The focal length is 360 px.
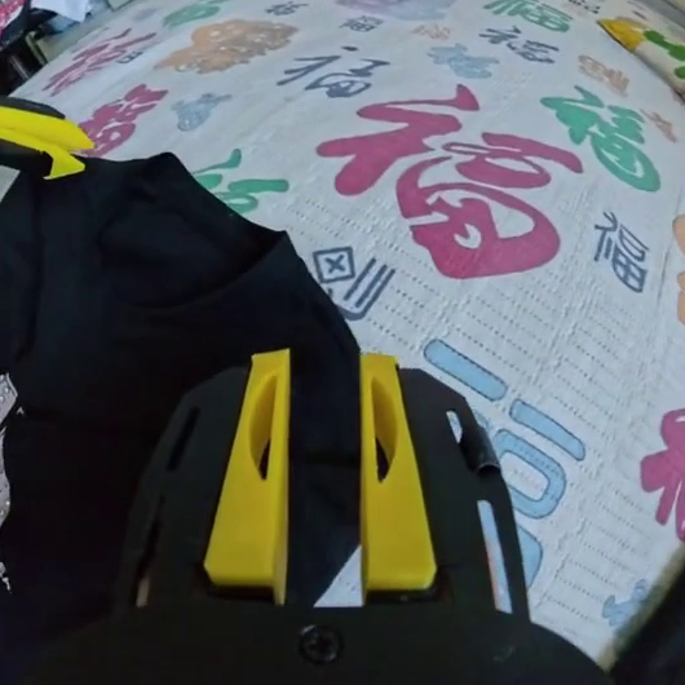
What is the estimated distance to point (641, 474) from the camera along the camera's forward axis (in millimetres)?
191

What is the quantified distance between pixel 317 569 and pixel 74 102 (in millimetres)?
643

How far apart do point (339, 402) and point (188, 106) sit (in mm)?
364

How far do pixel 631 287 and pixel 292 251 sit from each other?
266 millimetres

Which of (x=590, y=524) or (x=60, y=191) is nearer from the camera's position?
(x=590, y=524)

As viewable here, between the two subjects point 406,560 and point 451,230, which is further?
point 451,230

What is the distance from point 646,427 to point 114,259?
0.422 m

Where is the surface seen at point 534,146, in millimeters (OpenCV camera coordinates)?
(181, -186, 291)

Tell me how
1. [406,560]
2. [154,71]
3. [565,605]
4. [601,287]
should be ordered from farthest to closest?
[154,71], [601,287], [565,605], [406,560]

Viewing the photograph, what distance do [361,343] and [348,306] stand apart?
2.7 centimetres

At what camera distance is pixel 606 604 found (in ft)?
0.535

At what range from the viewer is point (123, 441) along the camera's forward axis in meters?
0.204

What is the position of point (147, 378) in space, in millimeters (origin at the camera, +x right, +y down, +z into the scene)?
(-127, 22, 217)

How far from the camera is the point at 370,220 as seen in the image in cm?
25.8

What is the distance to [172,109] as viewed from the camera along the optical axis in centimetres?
33.6

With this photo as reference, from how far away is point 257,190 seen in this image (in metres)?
0.273

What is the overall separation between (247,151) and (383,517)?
318mm

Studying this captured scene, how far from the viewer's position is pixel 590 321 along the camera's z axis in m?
0.229

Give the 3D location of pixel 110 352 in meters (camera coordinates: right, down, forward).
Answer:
(-0.163, 0.005, 0.225)

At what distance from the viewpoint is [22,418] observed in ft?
0.689

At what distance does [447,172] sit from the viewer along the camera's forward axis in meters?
0.275

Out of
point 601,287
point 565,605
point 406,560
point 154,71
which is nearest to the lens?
point 406,560

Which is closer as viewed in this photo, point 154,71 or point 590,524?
point 590,524
